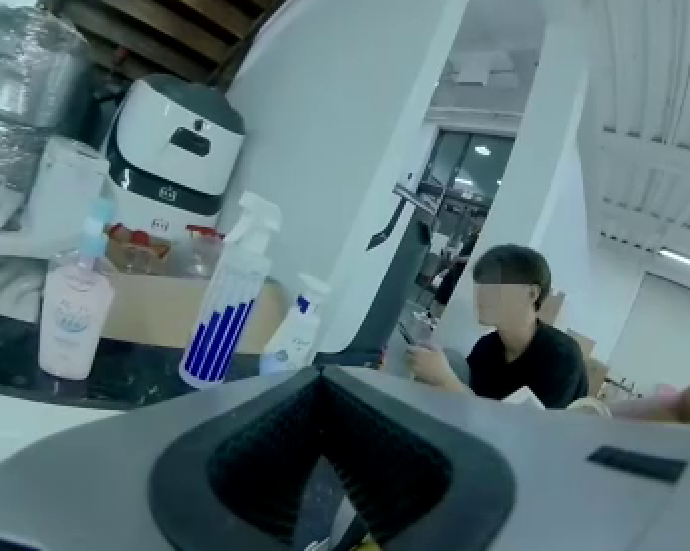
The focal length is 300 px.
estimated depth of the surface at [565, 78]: 1.17 meters.
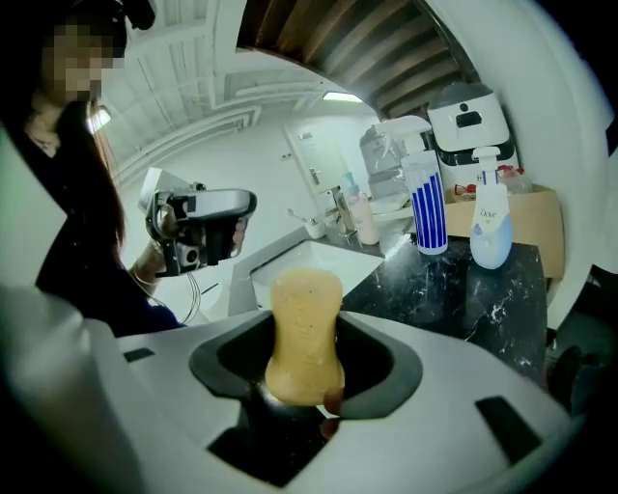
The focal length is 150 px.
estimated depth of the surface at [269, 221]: 2.32 meters.
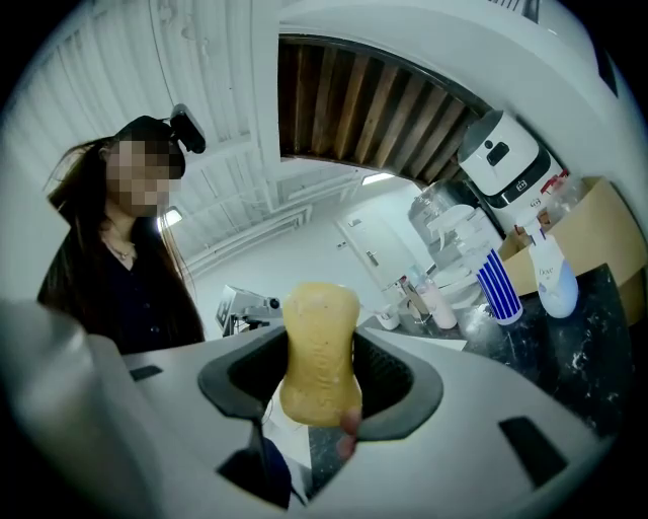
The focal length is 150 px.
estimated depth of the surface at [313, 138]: 1.54 meters.
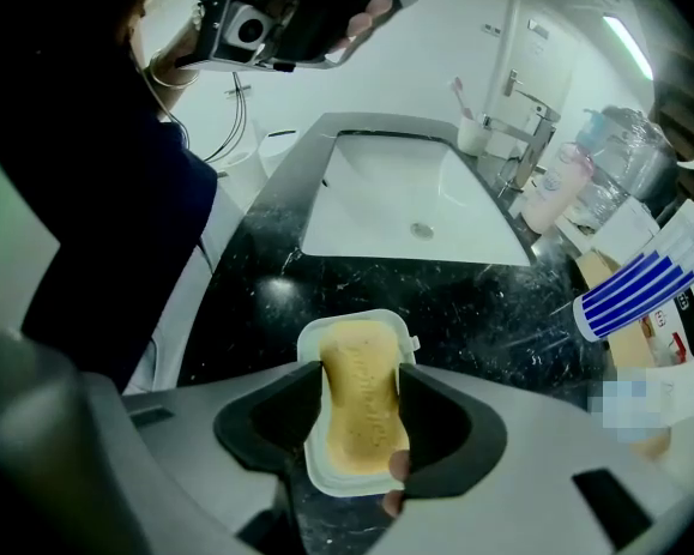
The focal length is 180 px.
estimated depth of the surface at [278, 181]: 0.26 meters.
